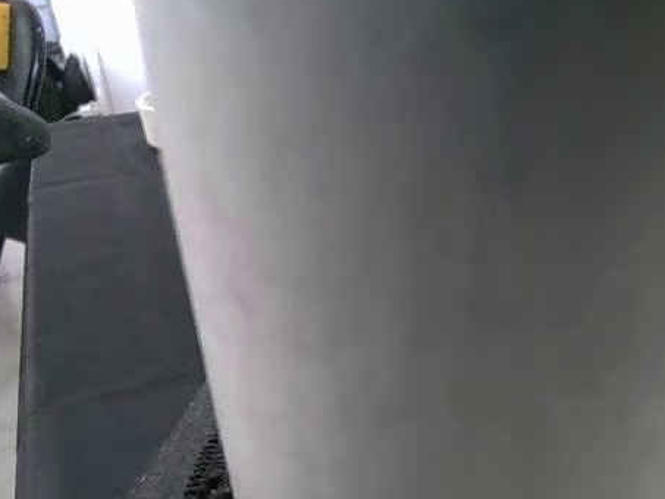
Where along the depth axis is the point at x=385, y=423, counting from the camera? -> 50 millimeters
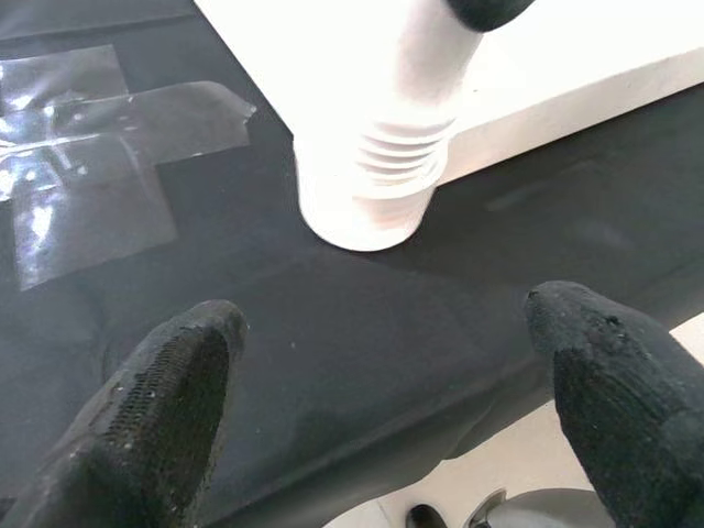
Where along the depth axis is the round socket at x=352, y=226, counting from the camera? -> 205 millimeters
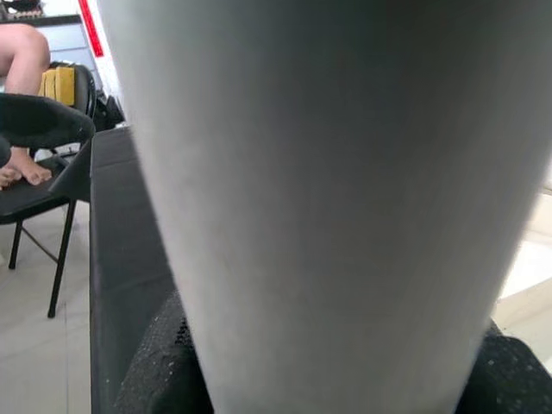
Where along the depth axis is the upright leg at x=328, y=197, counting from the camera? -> 45 millimeters
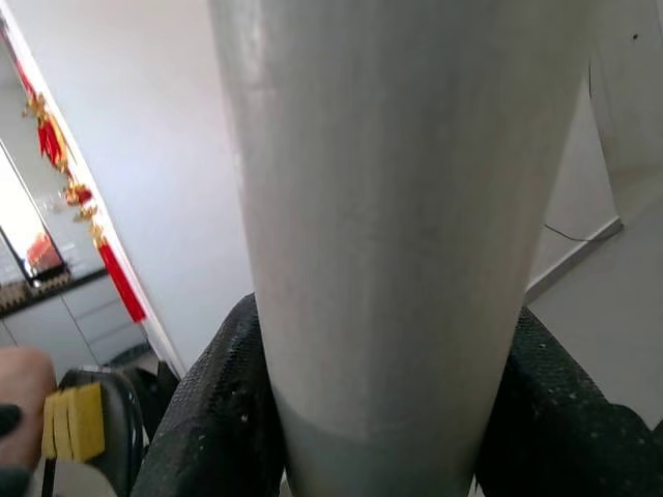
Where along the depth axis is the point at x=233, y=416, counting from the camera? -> 58 millimeters
